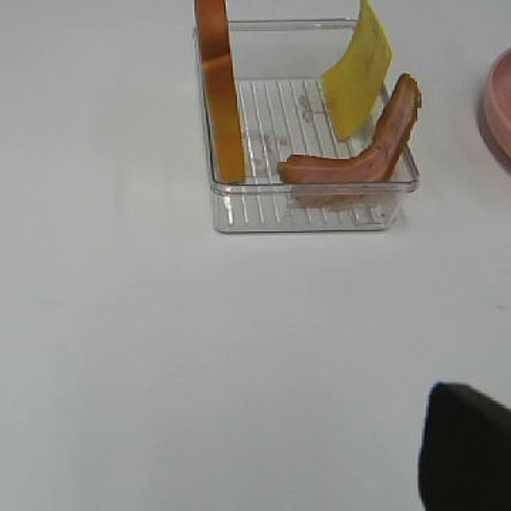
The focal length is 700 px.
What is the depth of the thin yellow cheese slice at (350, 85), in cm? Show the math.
Real span ≈ 8.4 cm
Endpoints: (332, 127), (379, 22)
Span in the image = √((379 − 332)² + (127 − 22)²) = 115 px
Depth = focal length × real span ÷ span in the image = 700 × 8.4 ÷ 115 = 51.1 cm
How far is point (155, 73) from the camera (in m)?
0.601
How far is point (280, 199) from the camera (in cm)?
46.7
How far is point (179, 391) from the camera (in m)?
0.401
